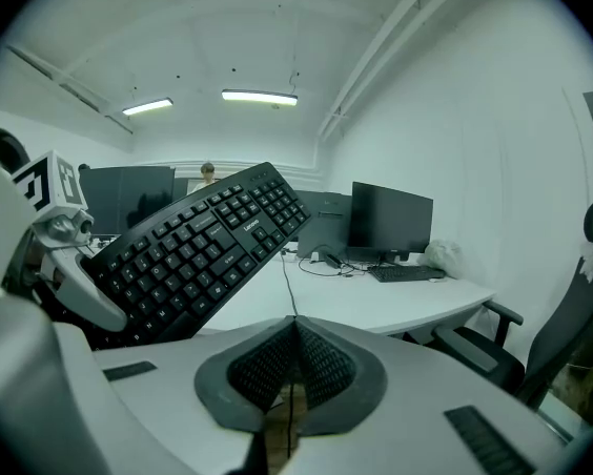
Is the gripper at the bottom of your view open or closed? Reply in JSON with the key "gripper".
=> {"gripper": "open"}
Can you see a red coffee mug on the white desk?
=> No, there is no red coffee mug in view.
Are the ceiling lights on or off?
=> Switched on
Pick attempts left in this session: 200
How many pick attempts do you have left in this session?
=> 200 pick attempts
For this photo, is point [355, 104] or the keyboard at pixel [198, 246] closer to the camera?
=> the keyboard at pixel [198, 246]
